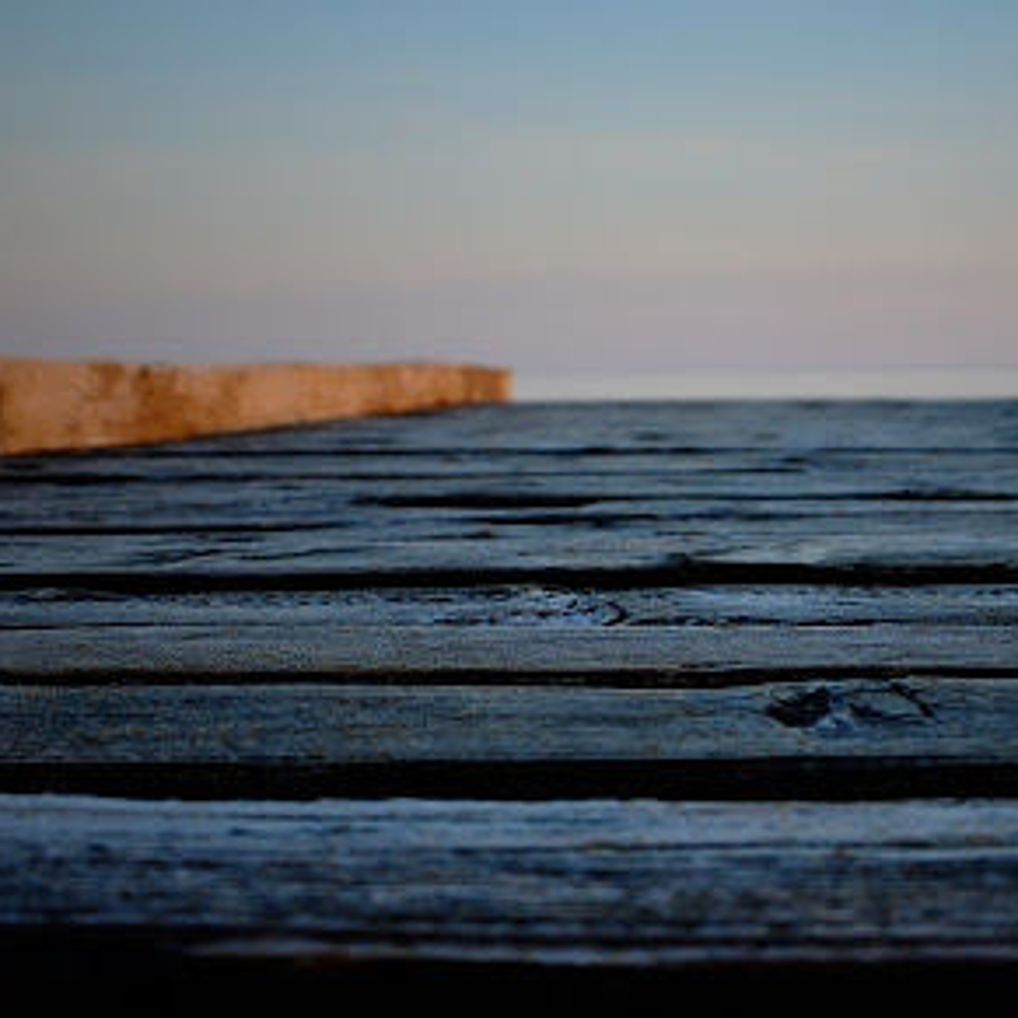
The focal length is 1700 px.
Q: What is the distance between the camera and the knot in wood seen at (848,708)? I need it in millimetres.
A: ~596 mm
Q: Camera-to-point at (620,953) range? I need it in millimetres.
A: ~407 mm
Q: how far away is the point at (1012,995) from the camera in this shot
I need it in millimetres.
A: ~400 mm
Q: is the point at (155,977) further away than 900 mm from cam
Return a boolean.
A: false
Q: So how far away from us is the point at (1,981) in this picture? I need it in millimetres.
A: ~402 mm
Q: Checking: how far is the knot in wood seen at (848,708) from the point at (1,981)? I need it in millimetres.
A: ~296 mm
